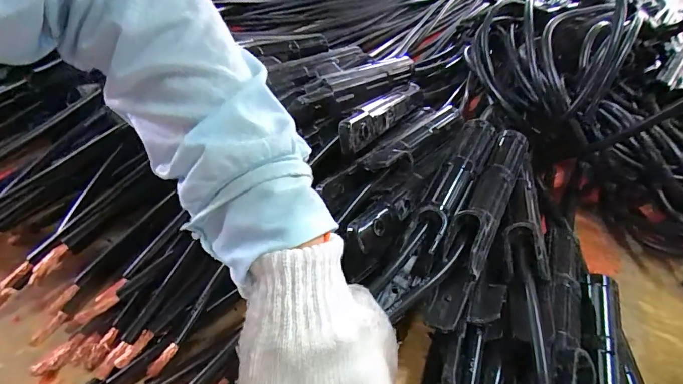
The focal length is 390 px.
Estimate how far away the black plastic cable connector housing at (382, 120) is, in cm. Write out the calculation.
Endpoints: (340, 145), (418, 85)
Actual size ≈ 8.6 cm
Apparent size = sqrt((418 - 340)^2 + (145 - 85)^2) = 98 px
Distance from the camera = focal length * actual size / apparent size = 390 * 8.6 / 98 = 34.2 cm
